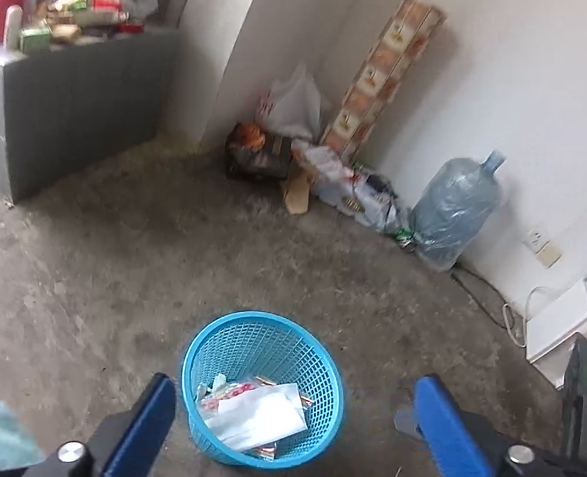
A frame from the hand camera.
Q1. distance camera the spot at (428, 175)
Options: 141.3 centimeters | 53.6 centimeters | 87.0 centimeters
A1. 141.3 centimeters

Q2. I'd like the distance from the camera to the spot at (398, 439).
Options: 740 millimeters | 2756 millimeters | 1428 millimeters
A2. 740 millimeters

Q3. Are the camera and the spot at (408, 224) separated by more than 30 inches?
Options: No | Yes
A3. Yes

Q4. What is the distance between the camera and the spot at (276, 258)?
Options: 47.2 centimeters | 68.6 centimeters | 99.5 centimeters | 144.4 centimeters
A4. 99.5 centimeters

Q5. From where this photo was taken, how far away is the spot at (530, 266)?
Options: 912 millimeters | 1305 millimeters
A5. 1305 millimeters

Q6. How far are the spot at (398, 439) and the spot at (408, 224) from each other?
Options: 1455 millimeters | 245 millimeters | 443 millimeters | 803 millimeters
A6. 803 millimeters

